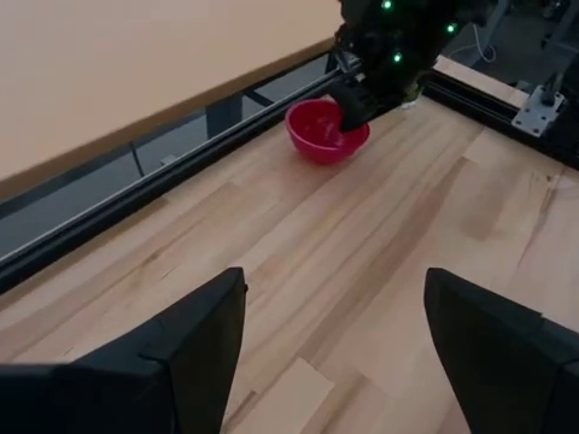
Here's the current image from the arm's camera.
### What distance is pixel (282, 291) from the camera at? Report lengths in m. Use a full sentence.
Relative to the camera, pixel (282, 291) sits at a depth of 0.419 meters.

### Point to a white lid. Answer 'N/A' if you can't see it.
N/A

